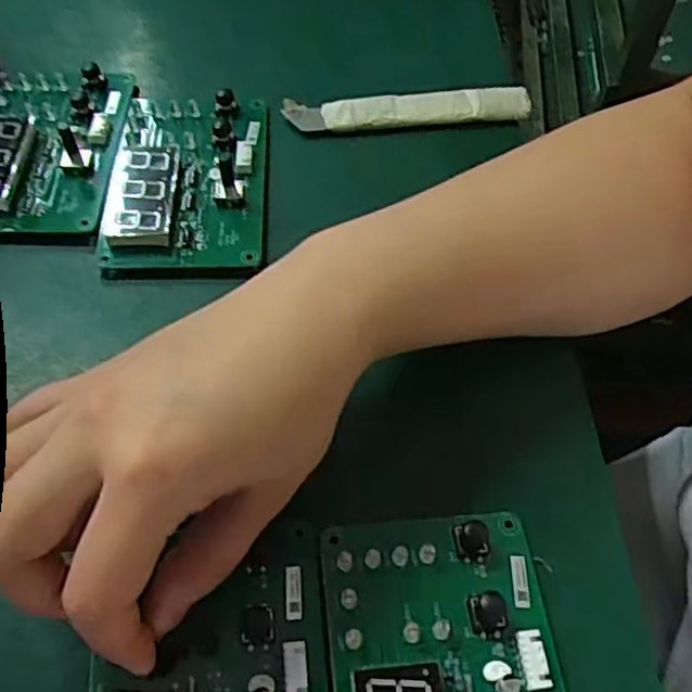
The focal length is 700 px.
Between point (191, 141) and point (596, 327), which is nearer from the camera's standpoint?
point (596, 327)

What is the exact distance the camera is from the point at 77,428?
0.199 meters

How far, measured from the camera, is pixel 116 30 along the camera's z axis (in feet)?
1.440

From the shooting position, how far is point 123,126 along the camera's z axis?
36.8cm

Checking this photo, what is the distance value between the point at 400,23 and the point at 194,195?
0.860 ft

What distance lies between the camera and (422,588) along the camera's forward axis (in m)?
0.246

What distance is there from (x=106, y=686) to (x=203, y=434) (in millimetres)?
91

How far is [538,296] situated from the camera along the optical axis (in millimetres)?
274

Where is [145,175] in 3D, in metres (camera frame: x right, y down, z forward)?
(-0.098, -0.084, 0.341)

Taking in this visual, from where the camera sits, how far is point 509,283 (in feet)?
0.870

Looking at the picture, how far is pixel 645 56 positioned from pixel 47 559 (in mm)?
545

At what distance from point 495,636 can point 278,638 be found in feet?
0.242

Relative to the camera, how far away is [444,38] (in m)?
0.525

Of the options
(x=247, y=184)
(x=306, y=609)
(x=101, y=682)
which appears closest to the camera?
(x=101, y=682)

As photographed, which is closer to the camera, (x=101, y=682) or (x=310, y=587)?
(x=101, y=682)

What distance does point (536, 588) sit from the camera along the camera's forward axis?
24.9 centimetres

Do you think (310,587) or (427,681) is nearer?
(427,681)

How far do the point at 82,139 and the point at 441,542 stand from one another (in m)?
0.270

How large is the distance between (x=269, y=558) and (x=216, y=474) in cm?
6.5

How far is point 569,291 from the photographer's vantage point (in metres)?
0.279

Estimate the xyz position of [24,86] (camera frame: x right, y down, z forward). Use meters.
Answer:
(-0.179, -0.145, 0.389)

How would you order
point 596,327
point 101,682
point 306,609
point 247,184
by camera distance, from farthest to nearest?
point 247,184
point 596,327
point 306,609
point 101,682

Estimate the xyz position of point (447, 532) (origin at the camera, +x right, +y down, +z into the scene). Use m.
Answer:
(0.038, 0.069, 0.258)
